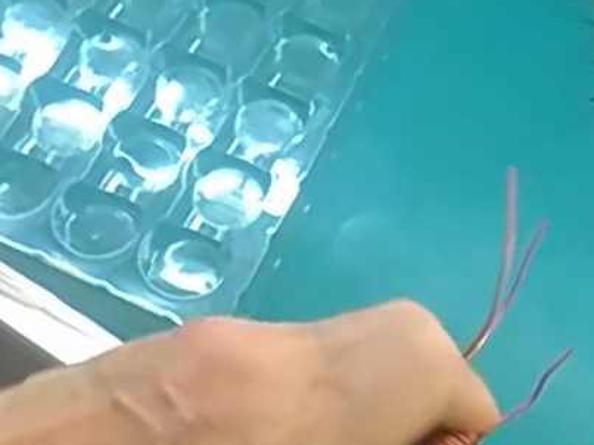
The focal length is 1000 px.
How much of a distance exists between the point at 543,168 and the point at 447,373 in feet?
0.663

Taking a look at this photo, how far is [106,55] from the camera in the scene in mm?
405

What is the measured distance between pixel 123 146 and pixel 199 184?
0.033 m

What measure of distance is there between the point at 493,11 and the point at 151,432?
27.3 cm

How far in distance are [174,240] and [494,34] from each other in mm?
157

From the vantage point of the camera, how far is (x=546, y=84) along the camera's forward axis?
0.406 metres

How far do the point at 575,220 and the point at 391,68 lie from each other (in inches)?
3.66

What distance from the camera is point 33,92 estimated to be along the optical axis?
379 mm

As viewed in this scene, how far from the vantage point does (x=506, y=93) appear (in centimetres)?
40.3

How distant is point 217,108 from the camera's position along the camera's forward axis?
389mm

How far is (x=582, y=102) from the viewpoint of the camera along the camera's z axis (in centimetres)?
40.4

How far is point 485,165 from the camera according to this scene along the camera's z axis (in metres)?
0.391

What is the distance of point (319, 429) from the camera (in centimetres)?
19.9

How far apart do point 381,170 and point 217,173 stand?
63mm

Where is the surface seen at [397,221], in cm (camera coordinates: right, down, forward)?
(3.8, 0.0, 38.1)

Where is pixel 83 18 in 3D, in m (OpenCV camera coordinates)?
(-0.082, -0.077, 0.390)

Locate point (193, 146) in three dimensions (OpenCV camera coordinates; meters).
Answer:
(-0.037, -0.027, 0.367)

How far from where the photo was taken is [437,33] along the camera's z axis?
0.410m
